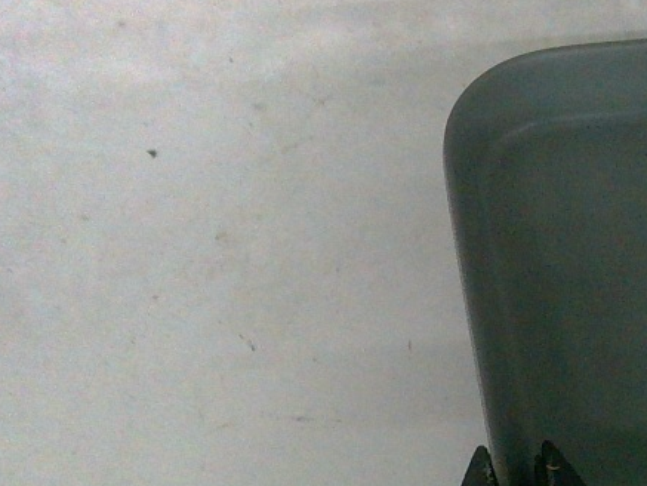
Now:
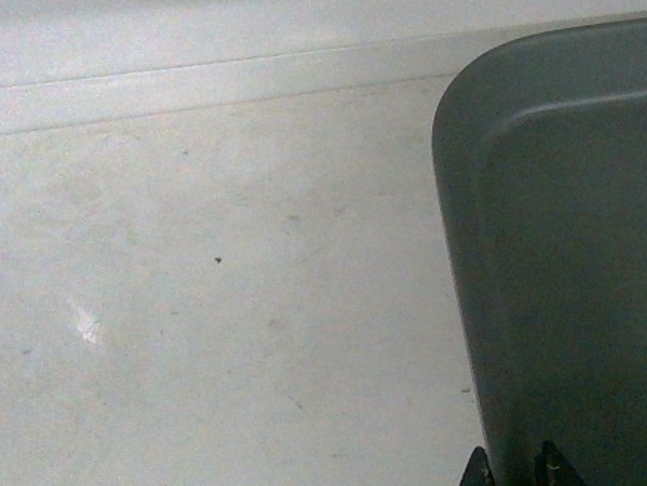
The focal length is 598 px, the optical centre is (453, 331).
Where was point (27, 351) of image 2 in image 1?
out of view
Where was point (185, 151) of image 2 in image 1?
[120, 23]
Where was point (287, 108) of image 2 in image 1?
out of view
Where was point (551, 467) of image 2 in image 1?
on the gripper
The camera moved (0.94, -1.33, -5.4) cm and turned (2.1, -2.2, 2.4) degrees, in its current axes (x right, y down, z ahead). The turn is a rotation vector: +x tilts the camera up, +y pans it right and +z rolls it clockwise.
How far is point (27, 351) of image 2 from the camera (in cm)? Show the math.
In image 1: out of view, so can't triangulate
Depth ≈ 21.2 cm
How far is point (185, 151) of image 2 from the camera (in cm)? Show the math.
In image 1: (120, 23)
Lens distortion: small
With the camera's turn undone = (120, 23) rotated by (-2.1, 2.2, -2.4) degrees = (143, 69)
Disparity in y = 69 − 151 = -82 px
Pixels from centre = 69 − 331 = -262 px
Depth = (focal length × move down − pixels from centre × move ahead) / disparity = (598 × (-1.33) − (-262) × (-5.4)) / (-82) = (-795.34 − 1414.8) / (-82) = -2210.14 / (-82) = 27.0 cm
